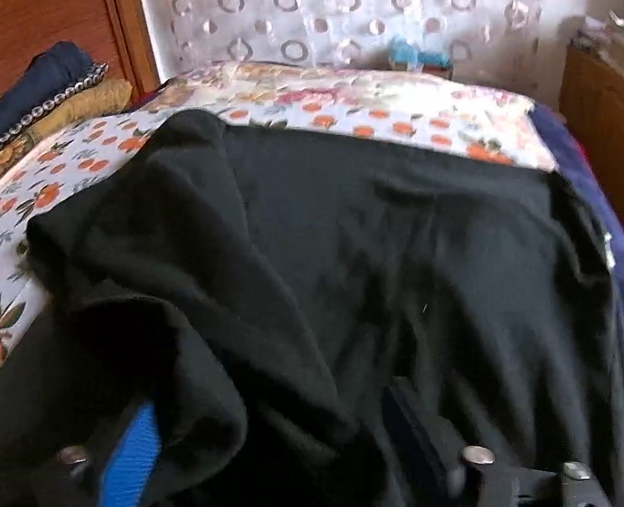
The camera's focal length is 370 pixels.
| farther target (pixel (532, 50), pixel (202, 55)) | pixel (202, 55) |
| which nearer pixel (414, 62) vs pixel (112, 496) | pixel (112, 496) |
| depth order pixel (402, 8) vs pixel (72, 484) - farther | pixel (402, 8) |
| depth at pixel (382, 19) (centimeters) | 157 |
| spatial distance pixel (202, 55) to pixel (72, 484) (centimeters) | 224 |
